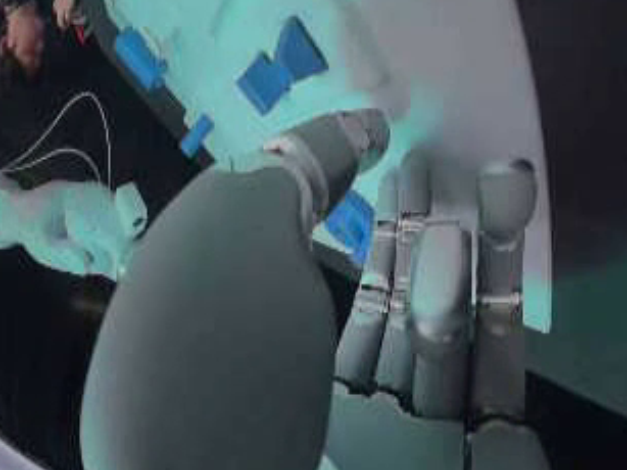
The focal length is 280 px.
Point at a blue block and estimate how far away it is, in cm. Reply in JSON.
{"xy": [297, 52], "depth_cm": 10.2}
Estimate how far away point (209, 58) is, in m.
0.183
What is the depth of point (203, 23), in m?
0.147
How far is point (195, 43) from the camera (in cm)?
18.1
